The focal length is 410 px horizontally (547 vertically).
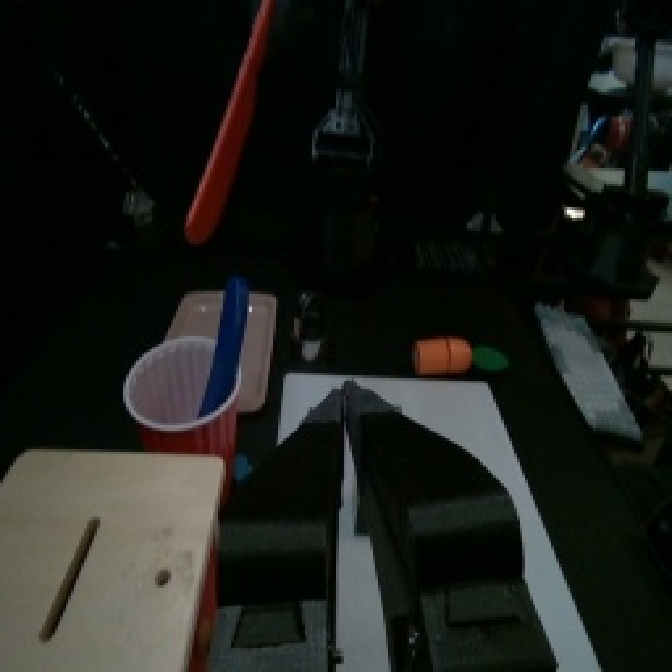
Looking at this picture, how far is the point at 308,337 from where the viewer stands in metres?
0.53
